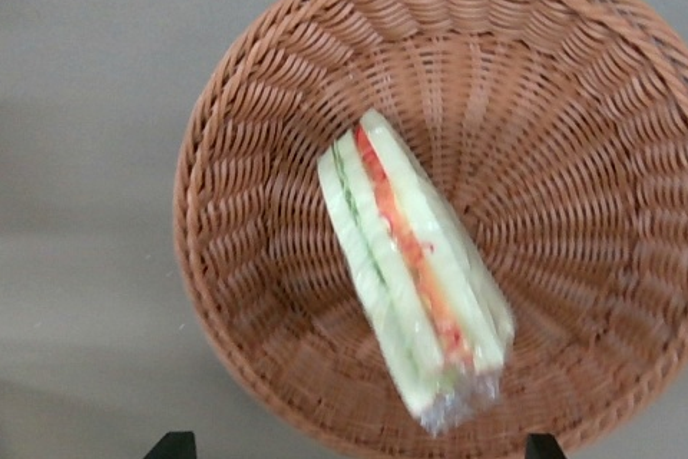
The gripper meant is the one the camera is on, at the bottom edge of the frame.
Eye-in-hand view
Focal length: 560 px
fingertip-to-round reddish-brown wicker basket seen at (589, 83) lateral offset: Right: 10.9 centimetres
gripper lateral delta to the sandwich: Right: 1.4 centimetres
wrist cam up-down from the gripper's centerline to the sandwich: Up: 3.0 centimetres
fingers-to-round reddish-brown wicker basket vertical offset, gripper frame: Up: 12.3 centimetres
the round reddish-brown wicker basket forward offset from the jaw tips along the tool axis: 14.9 centimetres
